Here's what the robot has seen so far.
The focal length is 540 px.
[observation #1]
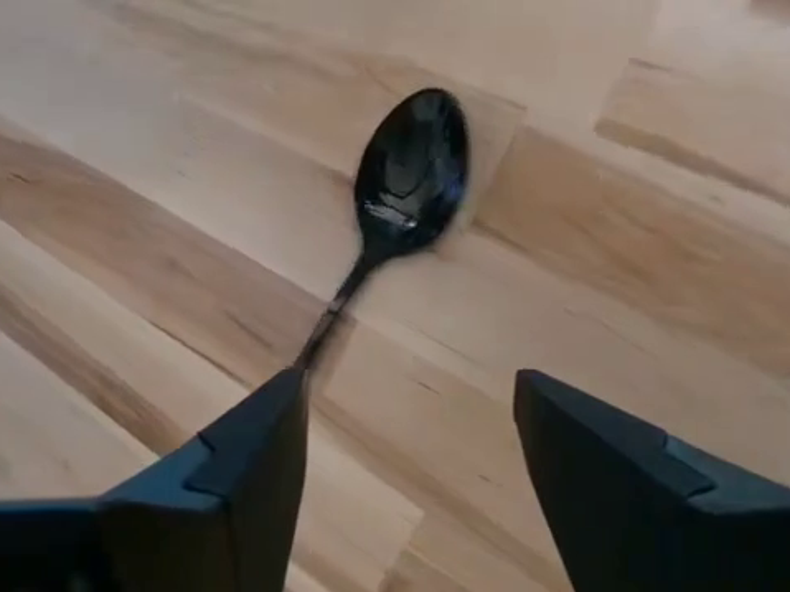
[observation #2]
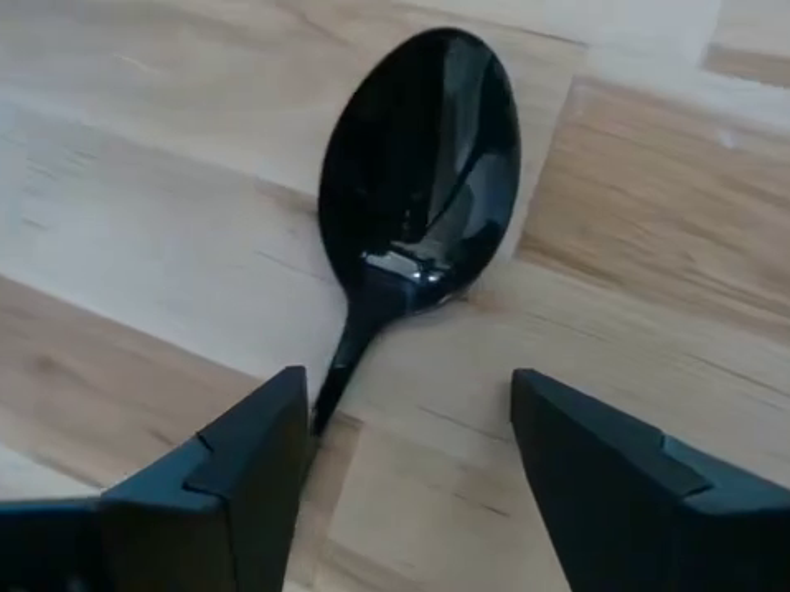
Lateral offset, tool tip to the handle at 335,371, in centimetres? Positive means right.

-1.9

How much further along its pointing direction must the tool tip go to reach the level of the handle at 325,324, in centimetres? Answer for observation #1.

8.0

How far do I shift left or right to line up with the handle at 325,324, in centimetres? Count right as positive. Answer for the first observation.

-2.8

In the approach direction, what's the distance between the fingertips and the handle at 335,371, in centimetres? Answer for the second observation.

0.7

